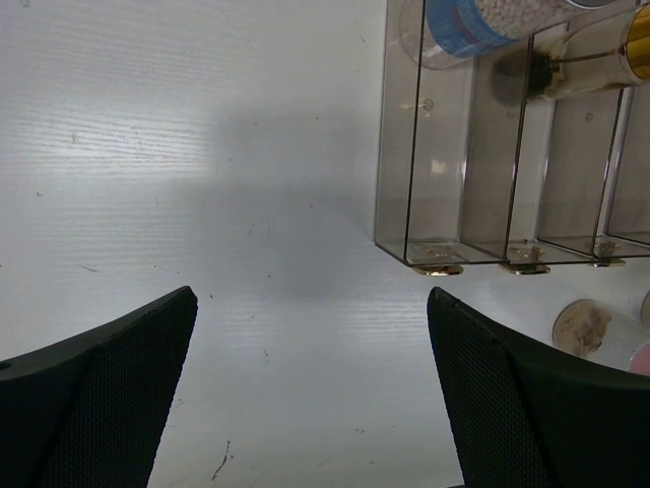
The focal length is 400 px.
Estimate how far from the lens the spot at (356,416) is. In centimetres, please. About 36.1 cm.
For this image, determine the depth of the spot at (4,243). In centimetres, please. Maybe 26.2 cm.
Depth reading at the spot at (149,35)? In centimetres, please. I'd estimate 25.4 cm.
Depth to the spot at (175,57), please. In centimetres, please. About 26.1 cm from the camera.
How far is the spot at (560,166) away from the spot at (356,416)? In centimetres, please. About 28.8 cm, straight-line.
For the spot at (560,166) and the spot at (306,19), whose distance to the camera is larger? The spot at (560,166) sits farther back.
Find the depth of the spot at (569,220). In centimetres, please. The depth is 36.5 cm.
